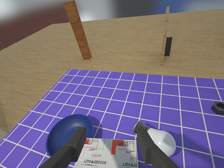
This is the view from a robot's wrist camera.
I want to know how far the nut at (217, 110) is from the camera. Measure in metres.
0.254 m
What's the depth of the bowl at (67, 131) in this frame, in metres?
0.283 m
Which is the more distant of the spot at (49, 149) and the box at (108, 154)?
the spot at (49, 149)
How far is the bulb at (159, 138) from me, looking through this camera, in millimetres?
203 mm
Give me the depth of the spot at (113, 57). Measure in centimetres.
229.2 cm
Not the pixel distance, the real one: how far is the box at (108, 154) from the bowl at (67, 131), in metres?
0.157 m
